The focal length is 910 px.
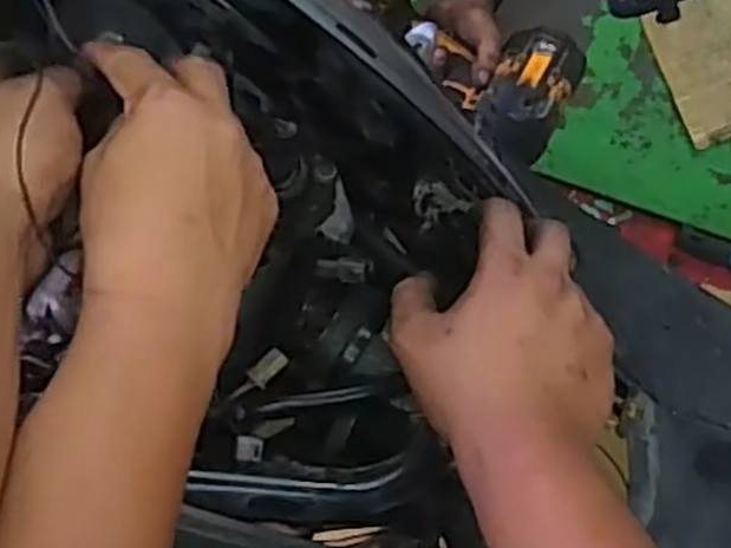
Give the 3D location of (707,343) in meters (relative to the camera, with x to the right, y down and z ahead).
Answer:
(0.295, 0.059, 0.743)

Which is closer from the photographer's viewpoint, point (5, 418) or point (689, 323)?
point (5, 418)

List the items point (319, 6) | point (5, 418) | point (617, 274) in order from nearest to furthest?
point (5, 418) → point (319, 6) → point (617, 274)

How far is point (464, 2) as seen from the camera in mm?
898

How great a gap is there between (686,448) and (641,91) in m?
0.570

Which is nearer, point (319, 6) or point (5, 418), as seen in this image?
point (5, 418)

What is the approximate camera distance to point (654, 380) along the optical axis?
72.9 centimetres

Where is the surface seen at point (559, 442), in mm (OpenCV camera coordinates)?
(87, 75, 395)

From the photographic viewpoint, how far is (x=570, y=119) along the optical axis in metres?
1.144

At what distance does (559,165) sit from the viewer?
44.61 inches

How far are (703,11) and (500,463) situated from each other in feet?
3.095

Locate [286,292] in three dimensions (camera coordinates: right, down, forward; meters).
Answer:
(-0.048, 0.013, 0.629)

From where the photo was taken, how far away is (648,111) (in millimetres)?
1132

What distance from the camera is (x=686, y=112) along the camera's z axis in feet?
3.708

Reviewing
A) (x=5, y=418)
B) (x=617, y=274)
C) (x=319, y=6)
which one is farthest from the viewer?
(x=617, y=274)

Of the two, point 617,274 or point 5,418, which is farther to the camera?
point 617,274

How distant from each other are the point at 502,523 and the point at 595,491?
0.136ft

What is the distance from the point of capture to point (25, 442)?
1.146 feet

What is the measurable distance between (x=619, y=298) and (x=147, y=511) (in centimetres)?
47.6

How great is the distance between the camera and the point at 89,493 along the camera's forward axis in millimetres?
340

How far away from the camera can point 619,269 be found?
728 mm

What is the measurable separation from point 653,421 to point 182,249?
0.481m

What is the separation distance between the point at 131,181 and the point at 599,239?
444 mm
